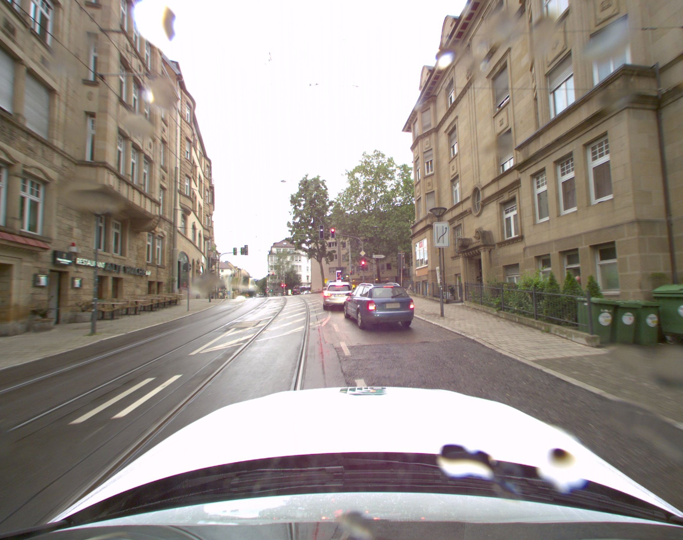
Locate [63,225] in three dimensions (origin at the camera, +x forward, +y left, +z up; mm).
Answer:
(12047, 10913, 1699)

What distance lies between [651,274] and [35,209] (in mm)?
20151

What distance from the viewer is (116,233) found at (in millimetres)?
16395

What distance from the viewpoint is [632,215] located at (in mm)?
7121

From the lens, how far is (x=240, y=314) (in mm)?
15100

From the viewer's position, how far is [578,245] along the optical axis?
8.65 meters

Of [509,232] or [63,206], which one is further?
[509,232]

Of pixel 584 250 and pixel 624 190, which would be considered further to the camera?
pixel 584 250

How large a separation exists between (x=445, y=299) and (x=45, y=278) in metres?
18.1

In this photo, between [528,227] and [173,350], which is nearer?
[173,350]

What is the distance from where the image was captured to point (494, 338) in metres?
6.87

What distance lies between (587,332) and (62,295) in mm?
17860

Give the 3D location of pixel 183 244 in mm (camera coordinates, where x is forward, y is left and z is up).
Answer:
(26486, 13967, 2205)

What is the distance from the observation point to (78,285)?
12.8 m

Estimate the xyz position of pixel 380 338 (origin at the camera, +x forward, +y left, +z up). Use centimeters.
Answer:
(767, -109, -185)

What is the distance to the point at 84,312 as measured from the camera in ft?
40.5

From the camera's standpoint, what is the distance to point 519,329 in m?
7.87

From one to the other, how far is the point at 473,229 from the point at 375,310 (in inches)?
444

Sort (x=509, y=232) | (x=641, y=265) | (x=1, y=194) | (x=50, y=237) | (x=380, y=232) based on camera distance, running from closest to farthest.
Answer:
1. (x=641, y=265)
2. (x=1, y=194)
3. (x=50, y=237)
4. (x=509, y=232)
5. (x=380, y=232)

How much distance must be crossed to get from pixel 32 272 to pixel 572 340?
1660cm

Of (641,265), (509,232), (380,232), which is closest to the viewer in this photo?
(641,265)

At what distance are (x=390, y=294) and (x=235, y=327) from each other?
18.2 feet

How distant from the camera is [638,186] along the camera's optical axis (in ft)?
23.6
